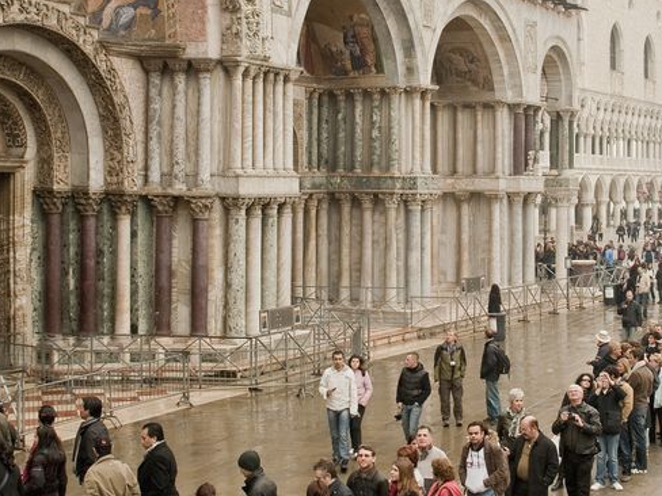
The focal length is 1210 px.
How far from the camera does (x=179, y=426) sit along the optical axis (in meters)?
18.5

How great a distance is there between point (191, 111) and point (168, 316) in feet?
12.7

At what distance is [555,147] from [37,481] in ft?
146

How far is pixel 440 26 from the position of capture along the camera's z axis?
30.1 m

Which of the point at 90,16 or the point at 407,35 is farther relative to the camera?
the point at 407,35

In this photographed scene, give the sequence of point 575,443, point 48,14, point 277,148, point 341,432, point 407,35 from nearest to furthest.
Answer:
1. point 575,443
2. point 341,432
3. point 48,14
4. point 277,148
5. point 407,35

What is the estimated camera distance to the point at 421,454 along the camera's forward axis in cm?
1036

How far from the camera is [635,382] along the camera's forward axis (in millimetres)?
14968

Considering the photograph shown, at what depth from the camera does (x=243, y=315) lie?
23.6m

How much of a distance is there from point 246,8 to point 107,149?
3.67 metres

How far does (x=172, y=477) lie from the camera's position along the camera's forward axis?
10.0 m

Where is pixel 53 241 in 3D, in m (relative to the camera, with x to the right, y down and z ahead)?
(-4.98, -0.12, 22.40)

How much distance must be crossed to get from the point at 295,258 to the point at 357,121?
3.80 metres

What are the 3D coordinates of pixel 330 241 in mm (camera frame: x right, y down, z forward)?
(5, -163, 30882)

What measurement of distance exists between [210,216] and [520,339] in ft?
30.7

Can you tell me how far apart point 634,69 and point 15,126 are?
200ft

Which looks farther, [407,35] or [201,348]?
[407,35]

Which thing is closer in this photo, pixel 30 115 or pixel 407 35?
pixel 30 115

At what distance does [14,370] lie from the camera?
21804 mm

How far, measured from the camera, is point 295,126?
3005cm

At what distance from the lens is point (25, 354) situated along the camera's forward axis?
864 inches

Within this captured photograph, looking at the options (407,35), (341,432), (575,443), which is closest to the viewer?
(575,443)

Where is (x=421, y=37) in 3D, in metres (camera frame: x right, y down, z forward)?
(2.20, -5.14, 29.23)
